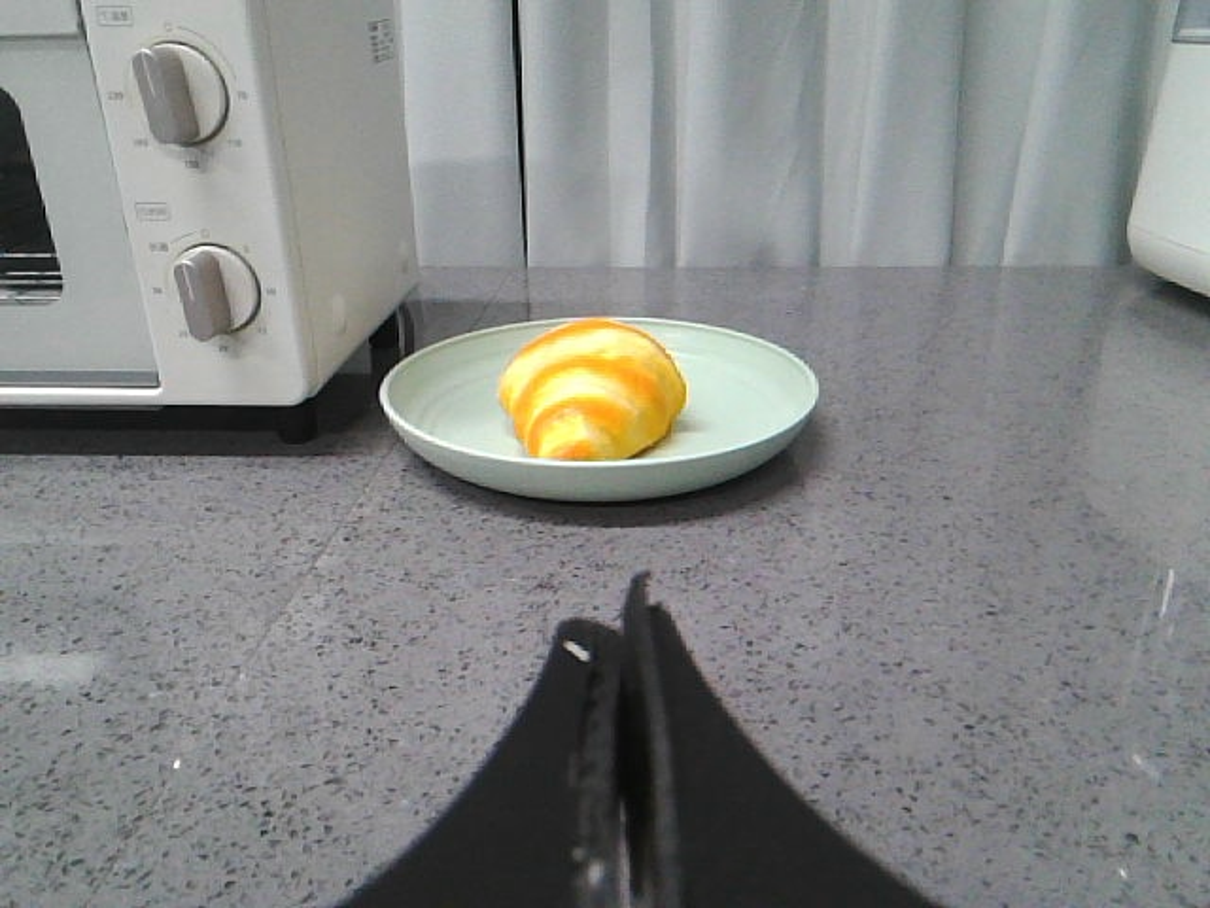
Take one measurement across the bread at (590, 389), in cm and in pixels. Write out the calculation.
Actual span ≈ 8.4 cm
Opposite edges: (498, 389), (687, 389)
Span in the image = 687 − 498 = 189 px
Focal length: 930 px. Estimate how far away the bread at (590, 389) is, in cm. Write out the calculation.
Depth = focal length × actual span / span in the image = 930 × 8.4 / 189 = 41.3 cm
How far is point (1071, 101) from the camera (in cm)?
69.8
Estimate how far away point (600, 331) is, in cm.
40.5
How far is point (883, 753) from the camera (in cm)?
24.1
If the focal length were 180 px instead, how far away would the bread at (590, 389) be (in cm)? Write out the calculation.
Depth = focal length × actual span / span in the image = 180 × 8.4 / 189 = 8.0 cm
